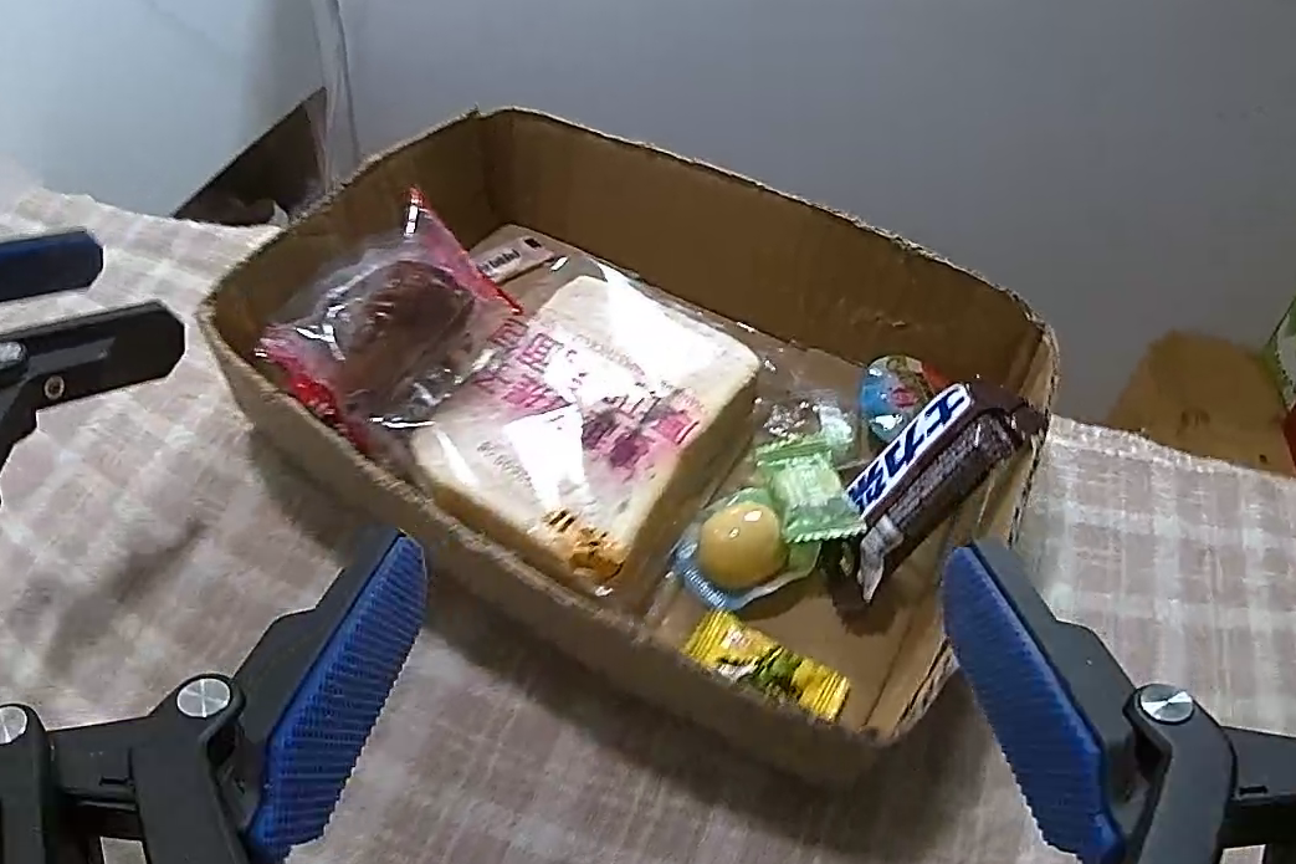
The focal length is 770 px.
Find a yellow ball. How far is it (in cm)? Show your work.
Pixel: (743, 542)
Opposite edges: (697, 557), (781, 535)
Size in the image = √((781 - 697)² + (557 - 535)²) = 87 px
Actual size ≈ 2.6 cm
Distance = focal length × actual size / size in the image = 770 × 2.6 / 87 = 23.0 cm
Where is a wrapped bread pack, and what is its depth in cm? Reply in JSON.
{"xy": [588, 412], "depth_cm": 23.7}
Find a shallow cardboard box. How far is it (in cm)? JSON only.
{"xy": [774, 225], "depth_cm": 29.0}
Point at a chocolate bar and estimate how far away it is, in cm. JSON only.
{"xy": [936, 474], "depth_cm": 21.1}
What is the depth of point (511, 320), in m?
0.257
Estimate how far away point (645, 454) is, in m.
0.229
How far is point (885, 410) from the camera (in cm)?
25.6
